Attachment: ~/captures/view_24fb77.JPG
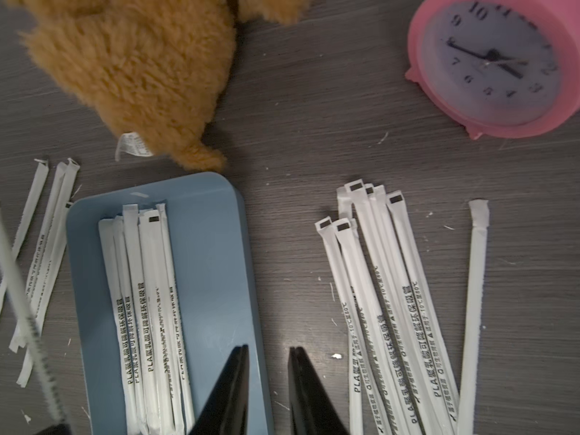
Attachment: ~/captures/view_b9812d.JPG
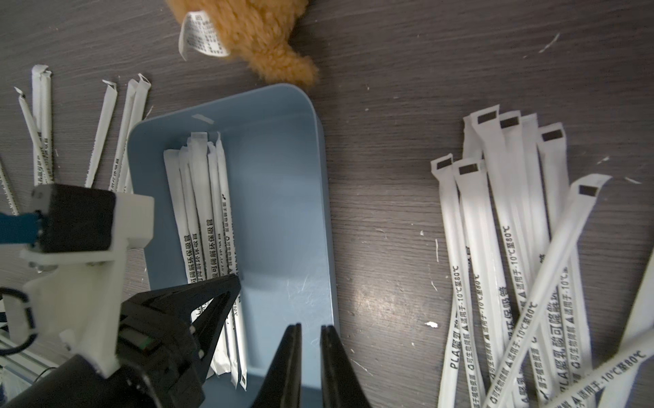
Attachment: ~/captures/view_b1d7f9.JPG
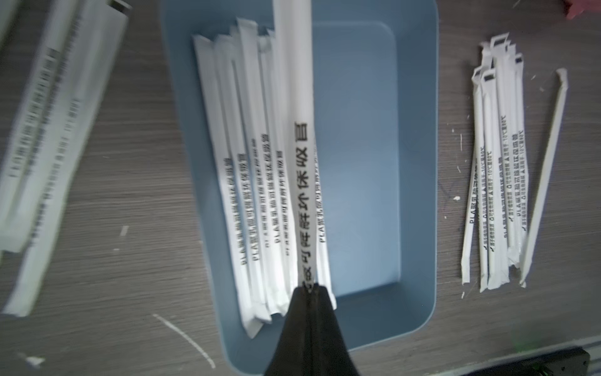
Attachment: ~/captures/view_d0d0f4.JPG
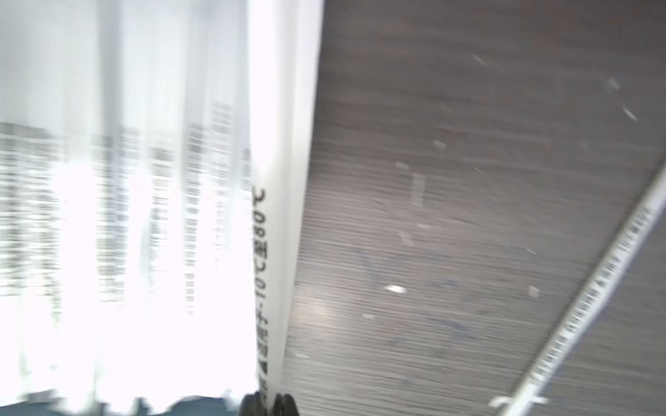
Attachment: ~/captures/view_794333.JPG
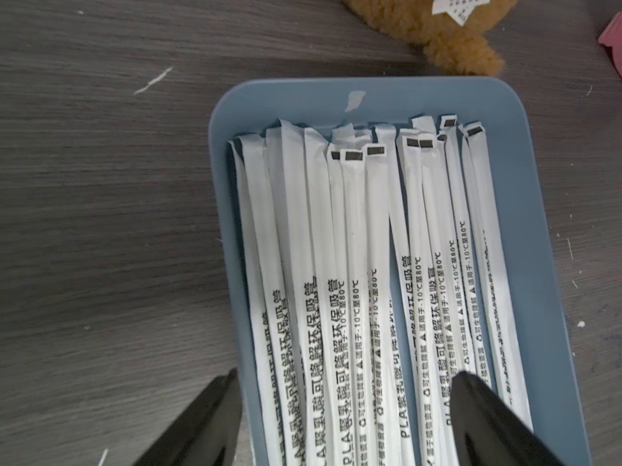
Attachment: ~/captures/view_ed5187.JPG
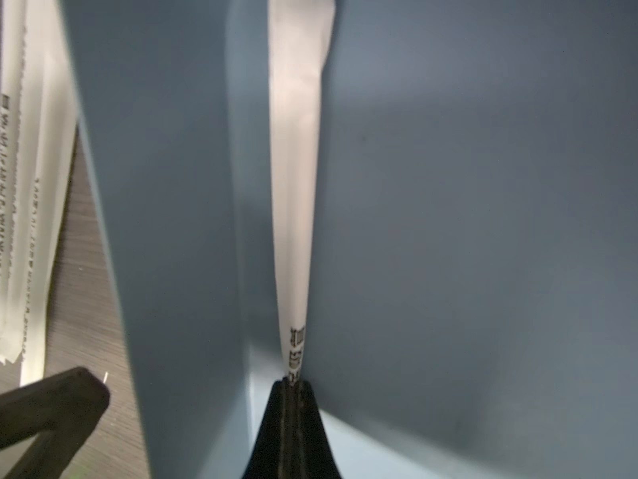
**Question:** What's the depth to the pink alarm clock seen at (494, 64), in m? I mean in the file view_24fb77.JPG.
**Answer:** Approx. 0.169 m.

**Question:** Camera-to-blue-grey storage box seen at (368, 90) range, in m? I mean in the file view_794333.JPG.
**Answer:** Approx. 0.168 m.

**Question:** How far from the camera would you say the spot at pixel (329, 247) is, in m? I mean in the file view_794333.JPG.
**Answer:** Approx. 0.180 m.

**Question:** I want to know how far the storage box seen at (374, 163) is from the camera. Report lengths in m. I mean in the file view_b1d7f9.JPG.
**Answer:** Approx. 0.201 m.

